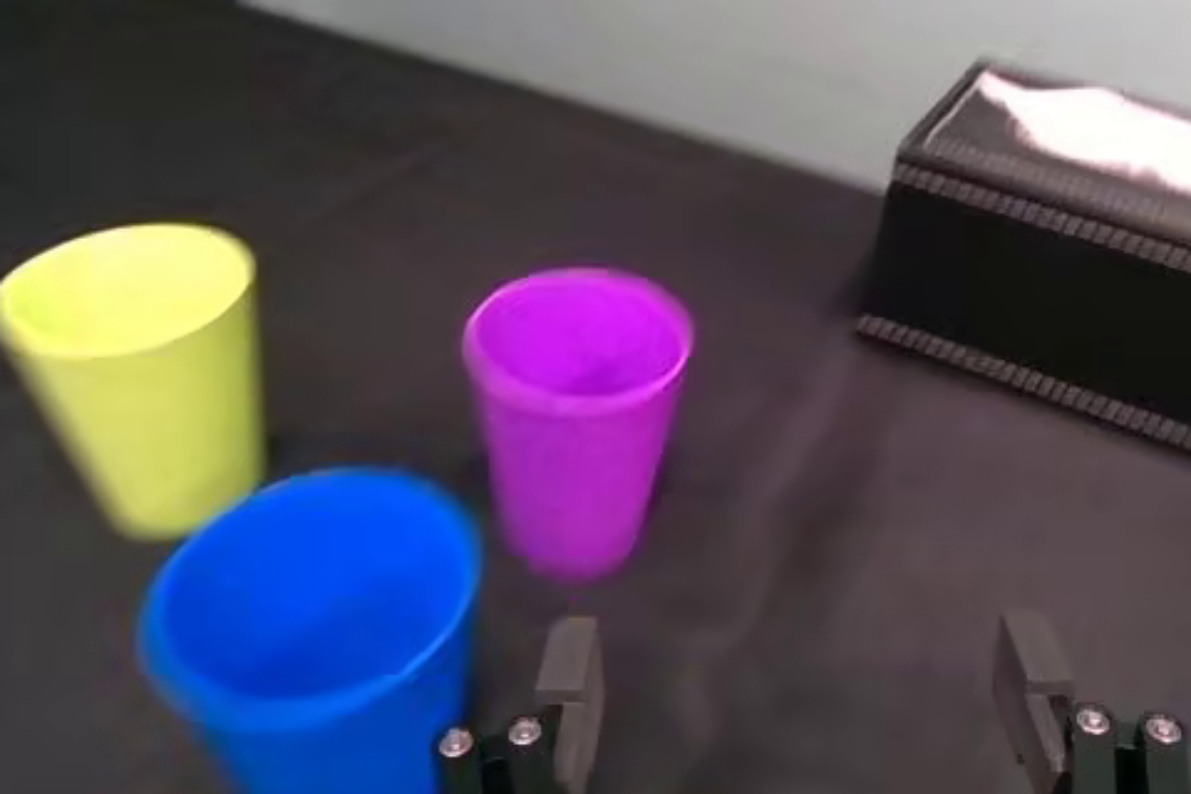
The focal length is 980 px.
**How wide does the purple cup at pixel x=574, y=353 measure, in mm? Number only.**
57

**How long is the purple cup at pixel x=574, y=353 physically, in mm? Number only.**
93

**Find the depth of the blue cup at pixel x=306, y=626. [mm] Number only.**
244

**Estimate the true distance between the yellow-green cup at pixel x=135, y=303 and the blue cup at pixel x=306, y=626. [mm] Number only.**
133

